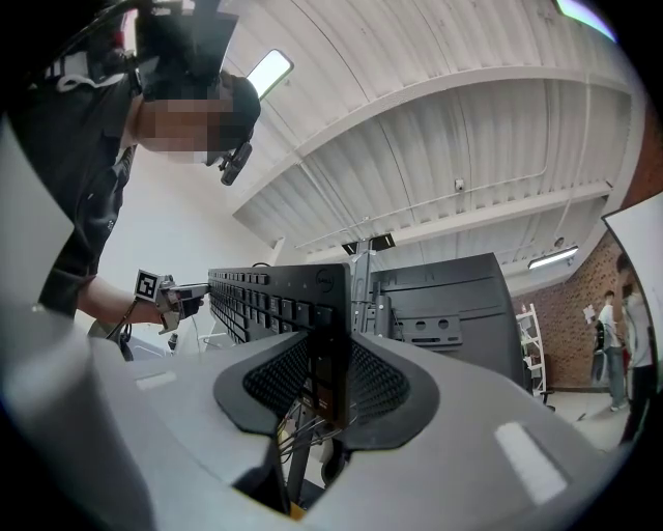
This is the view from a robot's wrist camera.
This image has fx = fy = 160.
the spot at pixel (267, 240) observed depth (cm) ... 253
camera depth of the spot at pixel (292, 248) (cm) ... 267
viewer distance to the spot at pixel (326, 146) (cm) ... 133
